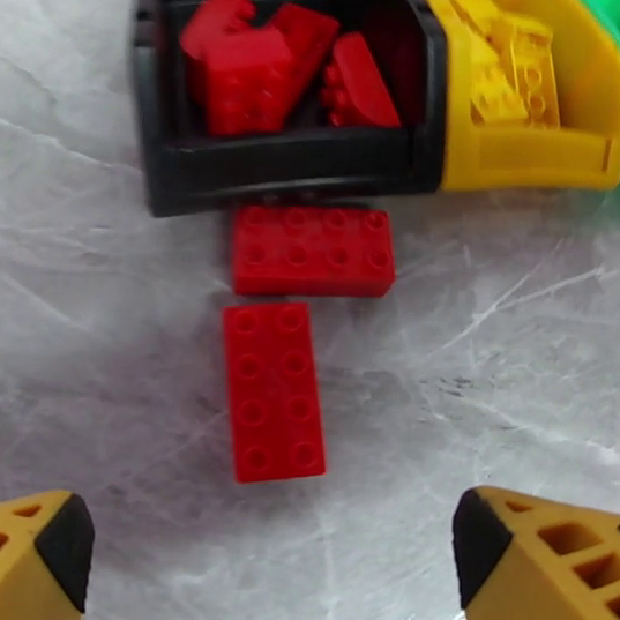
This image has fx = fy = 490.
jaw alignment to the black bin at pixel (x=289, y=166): 0.2 inches right, 1.5 inches up
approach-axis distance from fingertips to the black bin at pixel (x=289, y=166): 4.9 inches
